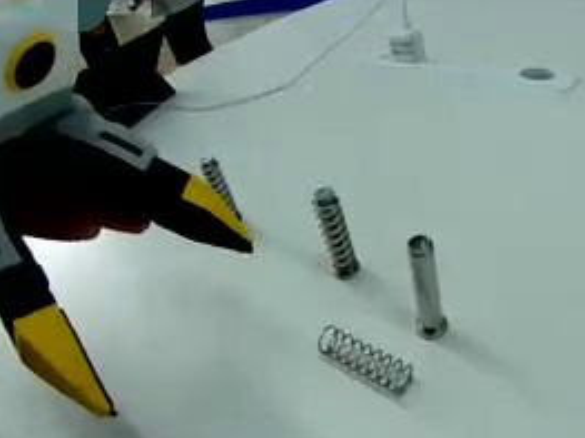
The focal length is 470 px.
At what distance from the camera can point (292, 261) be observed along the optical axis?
0.30m

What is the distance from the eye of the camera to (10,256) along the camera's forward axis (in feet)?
0.52

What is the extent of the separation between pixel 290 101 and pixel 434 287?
1.279ft

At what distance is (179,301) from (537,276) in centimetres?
22.6

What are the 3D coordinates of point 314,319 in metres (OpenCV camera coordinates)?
(0.012, 0.056, 0.258)

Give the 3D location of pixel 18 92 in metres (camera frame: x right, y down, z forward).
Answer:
(-0.119, -0.056, 0.172)

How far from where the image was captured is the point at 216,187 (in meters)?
0.34

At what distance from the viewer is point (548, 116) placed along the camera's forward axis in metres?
0.37

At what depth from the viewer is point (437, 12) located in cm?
75.7

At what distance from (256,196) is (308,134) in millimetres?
106

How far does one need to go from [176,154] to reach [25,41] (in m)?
0.36

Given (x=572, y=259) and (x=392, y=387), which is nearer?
(x=392, y=387)

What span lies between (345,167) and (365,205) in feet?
0.20

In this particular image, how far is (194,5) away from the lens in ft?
8.01

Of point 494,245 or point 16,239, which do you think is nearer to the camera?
point 16,239

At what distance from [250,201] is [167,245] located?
3.00 inches

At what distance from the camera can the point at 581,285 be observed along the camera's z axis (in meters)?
0.22

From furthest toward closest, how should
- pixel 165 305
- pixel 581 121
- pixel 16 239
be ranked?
1. pixel 581 121
2. pixel 165 305
3. pixel 16 239

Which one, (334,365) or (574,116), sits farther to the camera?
(574,116)

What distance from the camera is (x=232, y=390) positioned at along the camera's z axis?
23.4 centimetres

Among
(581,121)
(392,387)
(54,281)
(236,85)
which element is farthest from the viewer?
(236,85)

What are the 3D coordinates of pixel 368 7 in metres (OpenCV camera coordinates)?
(0.145, -0.450, 0.910)

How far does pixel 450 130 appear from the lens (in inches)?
15.31
